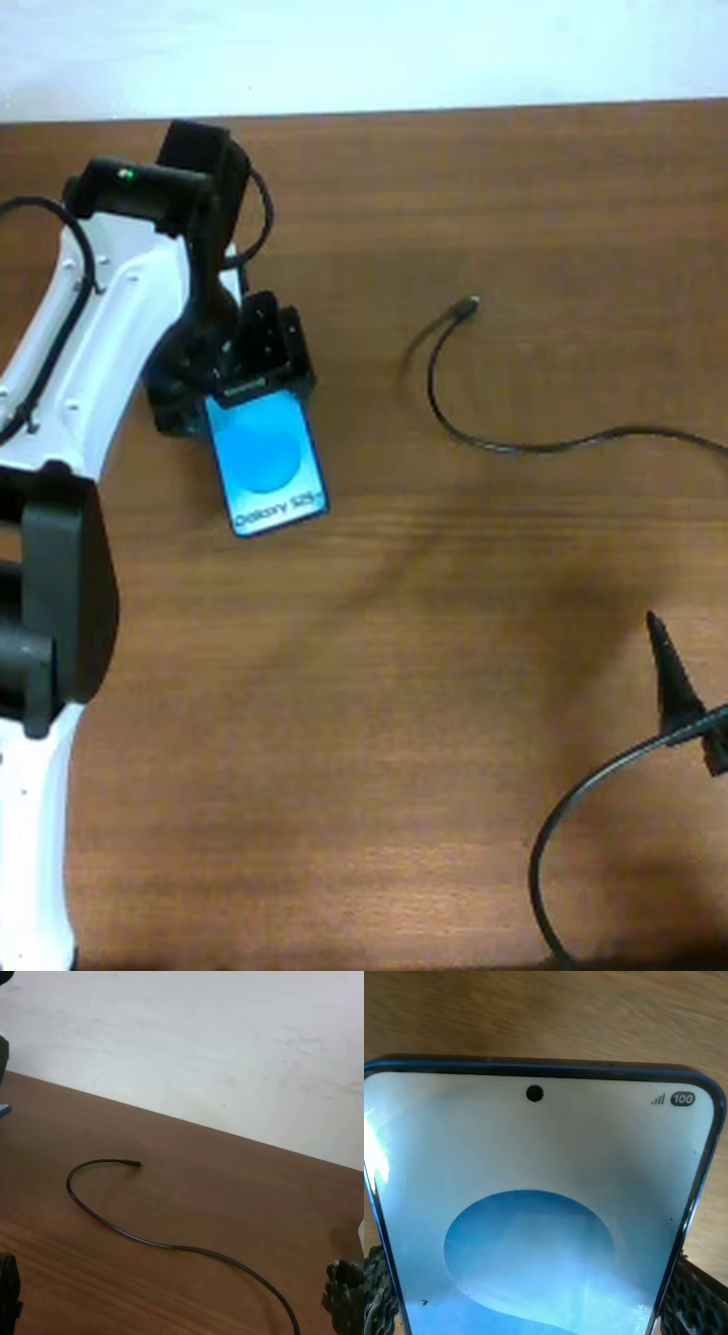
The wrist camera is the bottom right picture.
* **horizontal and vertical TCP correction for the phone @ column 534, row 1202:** 0.0 cm right / 3.0 cm up
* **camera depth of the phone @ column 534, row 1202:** 7.4 cm
